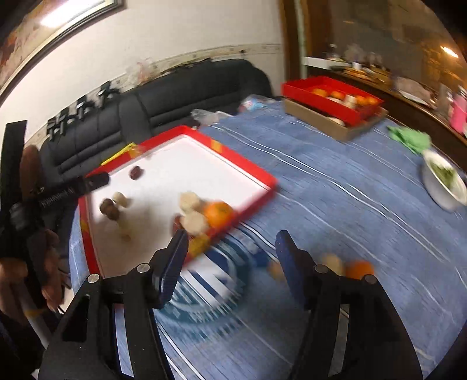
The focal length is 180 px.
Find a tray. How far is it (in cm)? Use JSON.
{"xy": [180, 160], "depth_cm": 32.3}
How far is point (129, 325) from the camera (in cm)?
4.1
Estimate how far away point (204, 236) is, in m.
0.18
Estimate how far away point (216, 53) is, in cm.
106.9
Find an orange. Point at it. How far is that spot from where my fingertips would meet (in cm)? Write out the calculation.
Where the fingertips would meet: at (232, 240), depth ~ 12.9 cm
Orange: at (218, 212), depth ~ 20.1 cm
Ahead = object depth - fingertip depth = 20.1 - 12.9 = 7.2 cm
Right of the fingertips ~ -1.6 cm
Down from the fingertips ~ -1.1 cm
Distance = sqrt(ahead**2 + right**2 + down**2) = sqrt(7.2**2 + (-1.6)**2 + (-1.1)**2) = 7.5 cm
